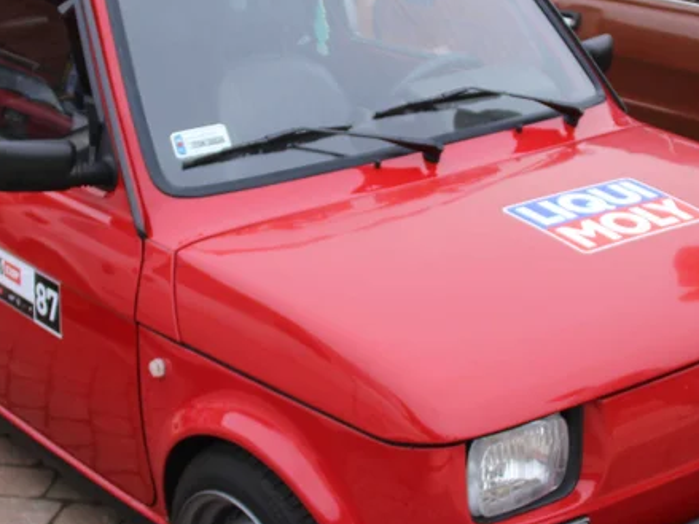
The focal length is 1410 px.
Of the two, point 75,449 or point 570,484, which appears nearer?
point 570,484

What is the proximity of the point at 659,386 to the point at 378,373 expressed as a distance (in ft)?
1.84

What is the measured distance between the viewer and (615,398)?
105 inches

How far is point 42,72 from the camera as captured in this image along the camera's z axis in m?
3.56

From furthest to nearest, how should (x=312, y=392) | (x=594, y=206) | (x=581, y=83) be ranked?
(x=581, y=83)
(x=594, y=206)
(x=312, y=392)

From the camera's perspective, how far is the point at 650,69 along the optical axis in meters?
5.43

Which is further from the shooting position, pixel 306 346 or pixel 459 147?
pixel 459 147

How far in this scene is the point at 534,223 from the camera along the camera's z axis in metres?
3.08

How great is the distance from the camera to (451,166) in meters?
3.37

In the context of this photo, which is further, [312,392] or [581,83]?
[581,83]

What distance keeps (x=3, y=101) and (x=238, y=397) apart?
1.30m

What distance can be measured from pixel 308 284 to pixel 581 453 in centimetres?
63

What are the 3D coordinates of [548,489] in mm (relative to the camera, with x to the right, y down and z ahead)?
(374, 428, 2676)

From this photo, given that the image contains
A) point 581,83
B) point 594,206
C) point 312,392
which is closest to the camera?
point 312,392

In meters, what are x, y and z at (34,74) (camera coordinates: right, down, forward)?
(-0.81, -0.48, 3.60)

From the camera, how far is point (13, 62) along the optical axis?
12.1 feet

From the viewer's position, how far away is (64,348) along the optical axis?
3.44 metres

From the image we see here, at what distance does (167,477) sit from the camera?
320 cm

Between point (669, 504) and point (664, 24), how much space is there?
2.96 meters

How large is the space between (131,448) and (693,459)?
1.28 metres

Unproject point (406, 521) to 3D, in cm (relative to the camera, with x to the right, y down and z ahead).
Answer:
(10, 47, 258)

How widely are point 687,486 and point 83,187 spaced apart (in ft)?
4.92

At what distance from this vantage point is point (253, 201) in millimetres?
3161
